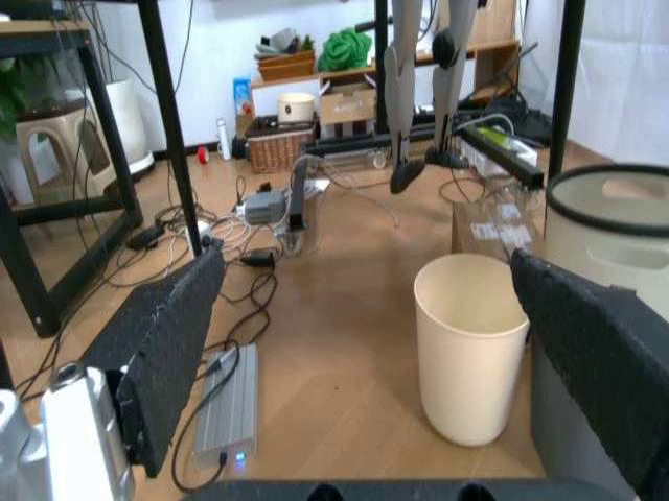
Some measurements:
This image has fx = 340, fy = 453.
(1) Need depth of pixel (644, 65) from the camera. (Unit: cm)
Solution: Close to 136 cm.
(2) I'd like the distance from the camera to pixel (291, 153). (Unit: cm)
Solution: Looks like 208 cm.
(3) Tell me the distance from the camera to pixel (185, 349). (Unit: cm)
Solution: Roughly 9 cm from the viewpoint.
(4) Can you tell how far pixel (46, 185) is from the camera in cm?
Solution: 194 cm.
(5) Report the depth value at pixel (577, 27). (Unit: cm)
Solution: Pixel (577, 27) sits about 87 cm away.
(6) Which is the more distant of pixel (140, 437) and pixel (484, 41)?
Solution: That would be pixel (484, 41).
